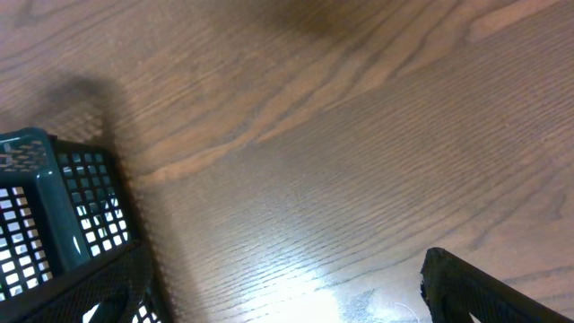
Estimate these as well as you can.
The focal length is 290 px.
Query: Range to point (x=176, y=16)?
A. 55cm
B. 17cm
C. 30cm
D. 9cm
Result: C
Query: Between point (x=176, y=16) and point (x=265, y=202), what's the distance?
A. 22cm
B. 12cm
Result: A
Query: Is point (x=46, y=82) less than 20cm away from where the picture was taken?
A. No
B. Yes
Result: A
